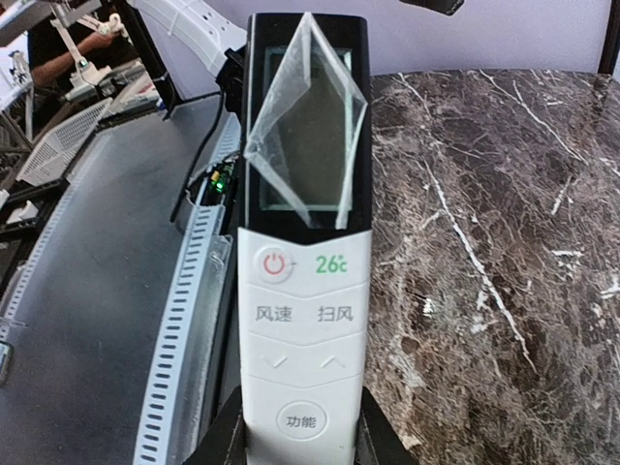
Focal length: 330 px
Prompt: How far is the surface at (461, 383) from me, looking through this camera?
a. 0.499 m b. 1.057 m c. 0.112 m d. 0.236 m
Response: d

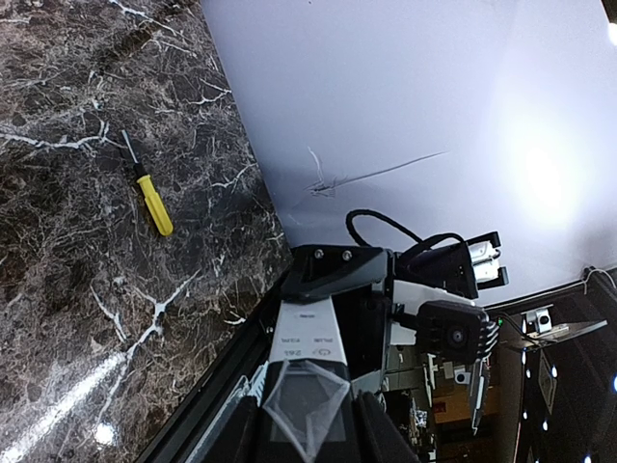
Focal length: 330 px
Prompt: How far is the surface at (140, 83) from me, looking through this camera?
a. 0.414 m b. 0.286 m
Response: a

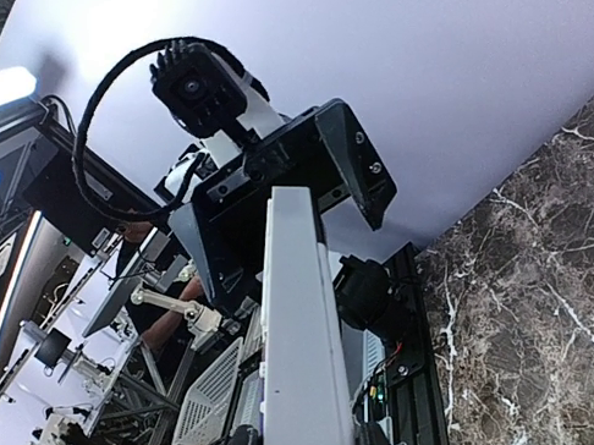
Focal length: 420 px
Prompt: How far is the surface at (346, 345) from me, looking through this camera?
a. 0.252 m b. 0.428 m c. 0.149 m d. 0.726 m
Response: d

